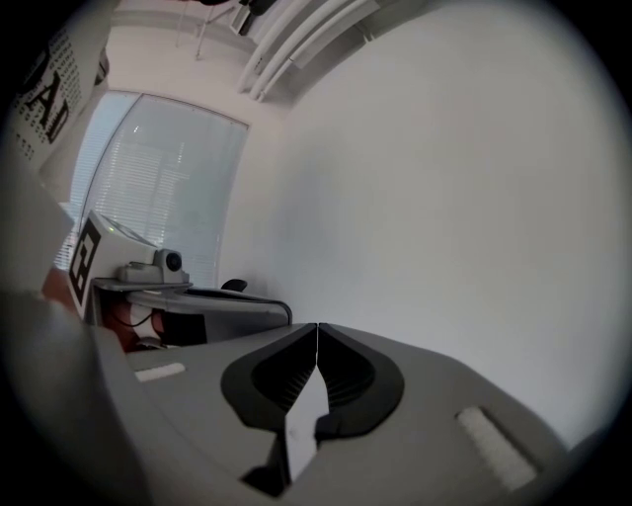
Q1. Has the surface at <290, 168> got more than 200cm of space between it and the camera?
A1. No.

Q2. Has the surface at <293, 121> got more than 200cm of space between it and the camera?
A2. No.

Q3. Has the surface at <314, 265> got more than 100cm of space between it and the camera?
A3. No.

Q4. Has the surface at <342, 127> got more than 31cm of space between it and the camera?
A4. Yes.

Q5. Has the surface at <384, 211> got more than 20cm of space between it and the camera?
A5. Yes.

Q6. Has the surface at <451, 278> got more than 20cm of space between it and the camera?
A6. Yes.

